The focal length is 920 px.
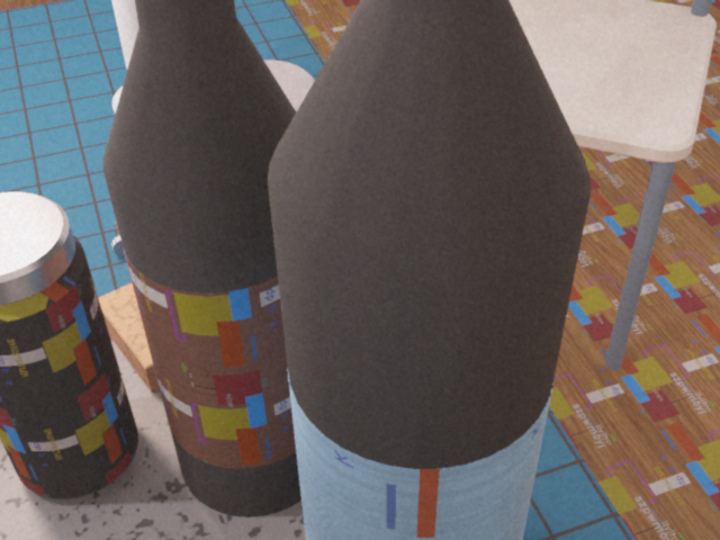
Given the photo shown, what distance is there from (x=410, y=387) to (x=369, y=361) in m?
0.013

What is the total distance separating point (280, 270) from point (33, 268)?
0.459 ft

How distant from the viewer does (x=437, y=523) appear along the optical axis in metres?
0.294

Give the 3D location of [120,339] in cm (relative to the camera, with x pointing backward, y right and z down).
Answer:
(-50.1, -12.9, 3.7)

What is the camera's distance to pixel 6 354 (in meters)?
0.371

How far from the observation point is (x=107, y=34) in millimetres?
782

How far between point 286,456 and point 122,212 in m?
0.146

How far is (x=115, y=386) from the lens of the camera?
1.396 feet

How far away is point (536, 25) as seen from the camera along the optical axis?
1.468 meters

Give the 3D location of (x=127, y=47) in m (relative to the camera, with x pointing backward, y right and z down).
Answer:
(-0.609, -0.153, -0.146)

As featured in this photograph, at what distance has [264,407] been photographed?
38.7 cm

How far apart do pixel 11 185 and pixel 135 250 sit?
33.9 cm

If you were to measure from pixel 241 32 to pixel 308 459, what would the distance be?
0.143 metres

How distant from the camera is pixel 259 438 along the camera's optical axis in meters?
0.399

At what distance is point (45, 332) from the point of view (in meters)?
0.371

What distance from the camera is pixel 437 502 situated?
286 millimetres

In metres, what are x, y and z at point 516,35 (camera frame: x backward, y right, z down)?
(-0.216, 0.037, -0.055)
